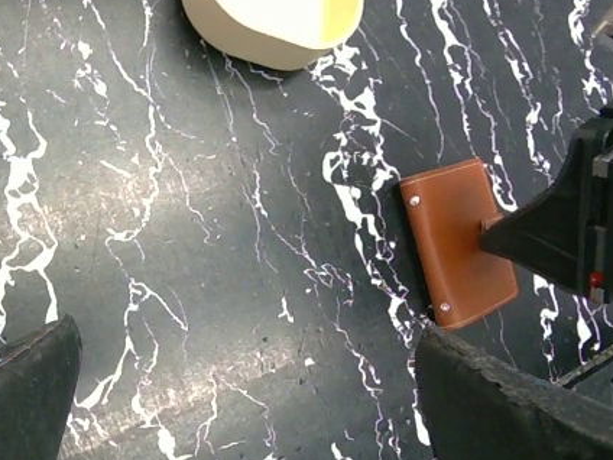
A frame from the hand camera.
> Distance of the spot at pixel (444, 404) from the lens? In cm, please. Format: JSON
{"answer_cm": 12.7}
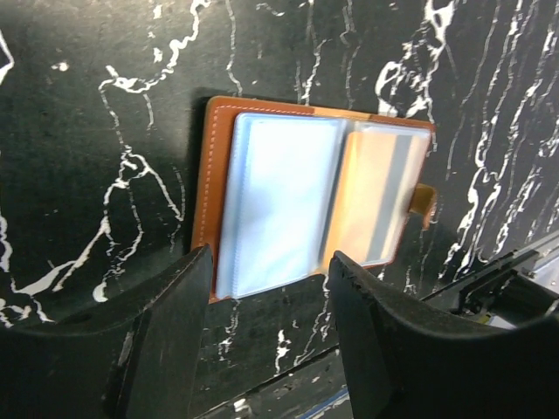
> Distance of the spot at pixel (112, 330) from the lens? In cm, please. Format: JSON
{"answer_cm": 6.2}
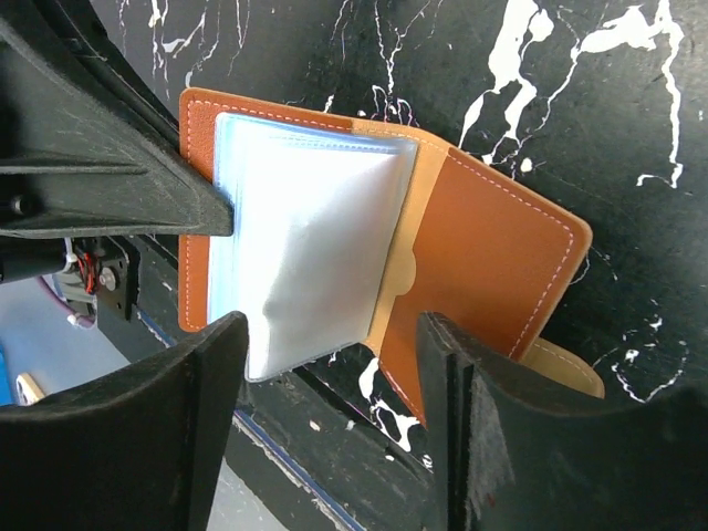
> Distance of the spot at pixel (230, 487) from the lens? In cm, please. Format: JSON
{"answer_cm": 32.7}
